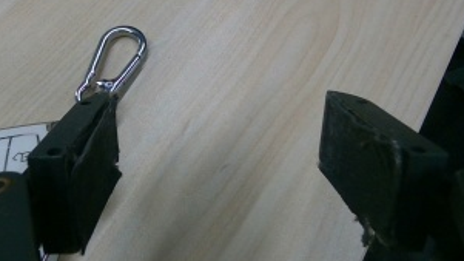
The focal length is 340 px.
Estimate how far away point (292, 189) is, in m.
0.128
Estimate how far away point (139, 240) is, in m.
0.121
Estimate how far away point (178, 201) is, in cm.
12.7
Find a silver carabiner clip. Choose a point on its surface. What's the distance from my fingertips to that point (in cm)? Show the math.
Where the fingertips would meet: pixel (222, 112), depth ≈ 11.4 cm
Silver carabiner clip: pixel (111, 84), depth ≈ 14.4 cm
Ahead = object depth − fingertip depth = 14.4 − 11.4 = 3.0 cm
Right of the fingertips ≈ -4.5 cm
Down from the fingertips ≈ -1.0 cm
Distance = √(ahead² + right² + down²) = √(3.0² + (-4.5)² + (-1.0)²) = 5.5 cm
